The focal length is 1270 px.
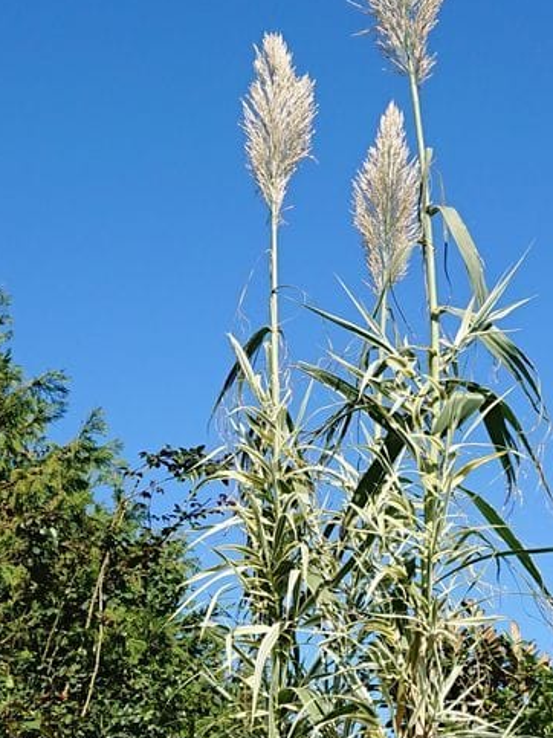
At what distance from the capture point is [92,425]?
11036 mm

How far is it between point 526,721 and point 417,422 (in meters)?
1.68

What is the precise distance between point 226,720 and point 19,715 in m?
1.23

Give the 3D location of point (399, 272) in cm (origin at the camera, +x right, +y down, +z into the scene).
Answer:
(28, -22, 299)

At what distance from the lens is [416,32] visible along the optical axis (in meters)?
3.21

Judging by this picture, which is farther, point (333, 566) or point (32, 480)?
point (32, 480)

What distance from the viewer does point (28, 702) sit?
12.7 feet

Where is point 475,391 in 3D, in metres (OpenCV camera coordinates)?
(0.41, 0.05, 2.65)

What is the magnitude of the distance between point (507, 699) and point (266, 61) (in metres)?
2.19

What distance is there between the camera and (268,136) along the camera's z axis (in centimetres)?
348

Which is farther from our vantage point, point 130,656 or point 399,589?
point 130,656

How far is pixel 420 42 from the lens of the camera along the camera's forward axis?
126 inches

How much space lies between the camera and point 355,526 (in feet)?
8.50

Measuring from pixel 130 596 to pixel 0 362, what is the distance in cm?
766

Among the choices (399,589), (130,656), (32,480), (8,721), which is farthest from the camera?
(32,480)

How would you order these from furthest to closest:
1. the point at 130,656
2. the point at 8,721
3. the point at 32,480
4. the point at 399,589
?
the point at 32,480 → the point at 130,656 → the point at 8,721 → the point at 399,589

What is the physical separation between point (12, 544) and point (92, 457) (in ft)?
15.2

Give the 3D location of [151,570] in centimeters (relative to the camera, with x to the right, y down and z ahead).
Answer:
(-47, 77, 476)

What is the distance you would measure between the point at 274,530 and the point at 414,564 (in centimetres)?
36

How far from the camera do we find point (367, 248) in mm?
3104

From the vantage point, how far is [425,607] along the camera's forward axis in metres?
2.39

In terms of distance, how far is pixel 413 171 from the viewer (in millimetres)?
3062

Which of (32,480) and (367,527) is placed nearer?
(367,527)
